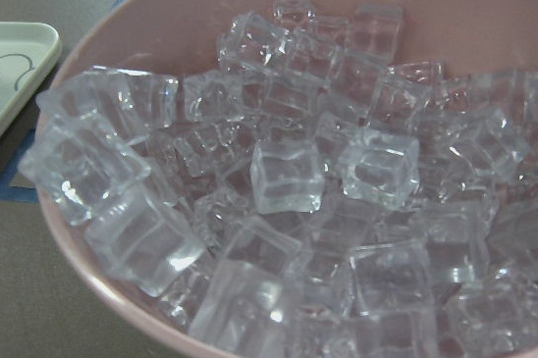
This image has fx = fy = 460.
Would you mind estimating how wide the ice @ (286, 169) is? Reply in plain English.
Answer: Looks like 0.027 m.
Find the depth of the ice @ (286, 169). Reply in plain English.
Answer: Roughly 0.169 m.
